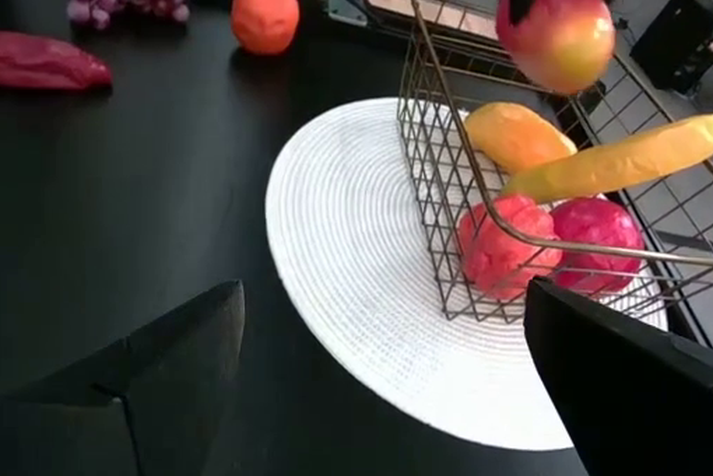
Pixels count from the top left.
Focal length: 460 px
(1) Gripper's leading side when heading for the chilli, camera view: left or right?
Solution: left
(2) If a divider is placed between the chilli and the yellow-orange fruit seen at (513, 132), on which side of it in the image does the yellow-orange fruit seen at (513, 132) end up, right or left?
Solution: right
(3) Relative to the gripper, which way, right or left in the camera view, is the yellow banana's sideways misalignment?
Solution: right
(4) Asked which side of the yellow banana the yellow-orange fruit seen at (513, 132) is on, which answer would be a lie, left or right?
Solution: right
